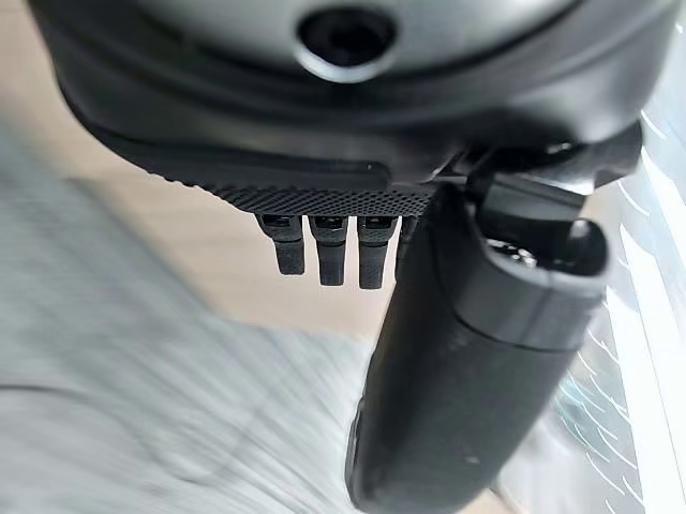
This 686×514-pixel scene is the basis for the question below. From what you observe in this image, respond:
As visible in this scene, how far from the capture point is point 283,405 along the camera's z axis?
96.2 cm

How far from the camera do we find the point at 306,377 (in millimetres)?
866

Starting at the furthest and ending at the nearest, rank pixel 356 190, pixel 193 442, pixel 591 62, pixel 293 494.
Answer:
pixel 293 494
pixel 193 442
pixel 356 190
pixel 591 62

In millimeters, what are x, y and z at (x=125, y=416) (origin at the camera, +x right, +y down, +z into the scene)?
(-464, 295, 649)

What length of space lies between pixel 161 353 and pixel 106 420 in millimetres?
147

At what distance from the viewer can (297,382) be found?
0.862 metres

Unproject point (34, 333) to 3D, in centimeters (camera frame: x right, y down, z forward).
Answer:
(-53.1, 10.7, 53.0)

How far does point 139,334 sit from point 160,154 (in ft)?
2.486

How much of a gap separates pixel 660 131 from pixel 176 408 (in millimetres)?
950

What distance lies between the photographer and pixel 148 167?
0.059 m

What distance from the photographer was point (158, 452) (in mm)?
705

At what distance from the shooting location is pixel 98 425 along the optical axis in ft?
2.000

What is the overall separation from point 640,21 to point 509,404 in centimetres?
5.5

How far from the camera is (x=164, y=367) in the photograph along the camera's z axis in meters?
0.716

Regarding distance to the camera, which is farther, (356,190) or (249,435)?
(249,435)

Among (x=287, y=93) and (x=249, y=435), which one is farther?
(x=249, y=435)

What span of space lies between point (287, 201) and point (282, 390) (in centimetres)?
94.5

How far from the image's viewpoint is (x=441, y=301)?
0.049 metres

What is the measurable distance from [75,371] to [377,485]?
734mm

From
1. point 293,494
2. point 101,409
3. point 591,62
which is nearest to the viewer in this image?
point 591,62

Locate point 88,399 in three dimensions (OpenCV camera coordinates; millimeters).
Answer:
(-495, 241, 595)

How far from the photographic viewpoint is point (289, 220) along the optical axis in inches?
5.38

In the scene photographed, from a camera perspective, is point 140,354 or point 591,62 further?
point 140,354
